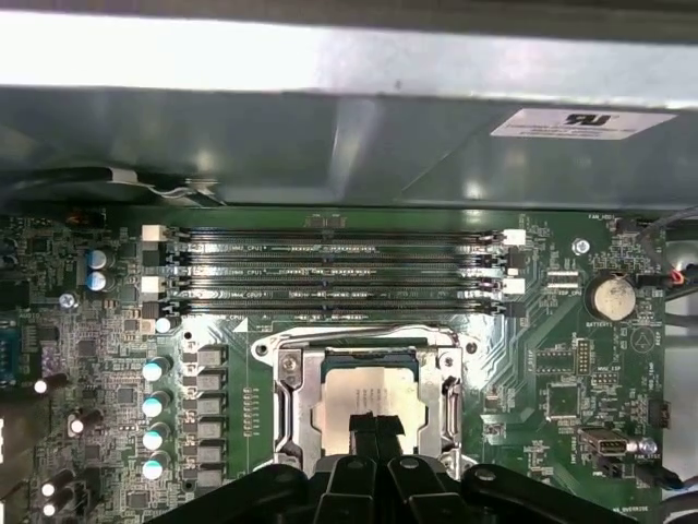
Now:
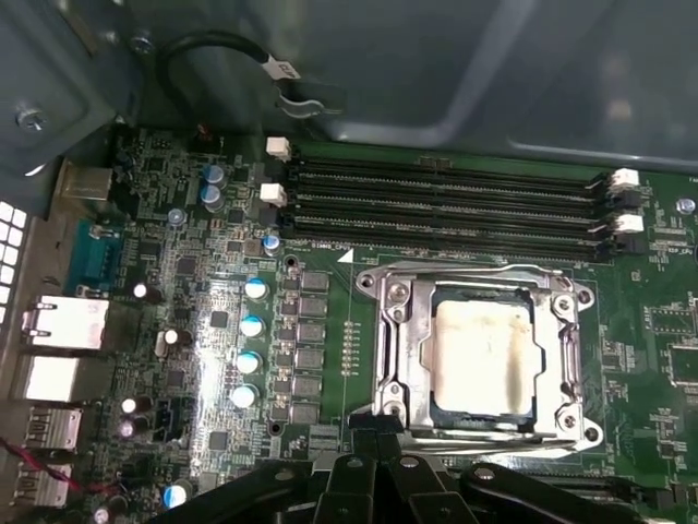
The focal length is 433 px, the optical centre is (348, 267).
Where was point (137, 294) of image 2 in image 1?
[39, 390]
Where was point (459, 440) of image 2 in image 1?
hidden
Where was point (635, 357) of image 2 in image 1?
[515, 398]
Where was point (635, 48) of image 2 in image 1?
[486, 169]
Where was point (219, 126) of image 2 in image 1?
[99, 199]
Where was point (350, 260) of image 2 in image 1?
[245, 329]
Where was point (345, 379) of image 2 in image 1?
[247, 439]
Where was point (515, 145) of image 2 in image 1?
[407, 201]
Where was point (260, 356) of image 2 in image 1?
[167, 425]
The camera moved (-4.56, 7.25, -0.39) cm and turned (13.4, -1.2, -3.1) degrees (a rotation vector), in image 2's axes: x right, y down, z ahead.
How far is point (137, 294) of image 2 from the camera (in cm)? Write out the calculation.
Match in image 1: (39, 390)
Lens distortion: small
With the camera's turn undone = (39, 390) rotated by (-13.4, 1.2, 3.1) degrees = (14, 487)
Disparity in y = 487 - 294 = 193 px
Pixels from centre = 487 - 267 = 220 px
Depth = (focal length * move down - pixels from centre * move ahead) / disparity = (433 * 7.25 - 220 * (-0.39)) / 193 = (3139.25 - (-85.8)) / 193 = 3225.05 / 193 = 16.7 cm
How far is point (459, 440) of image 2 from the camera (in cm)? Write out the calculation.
Match in image 1: hidden, so can't triangulate
Depth by eye: about 17.0 cm
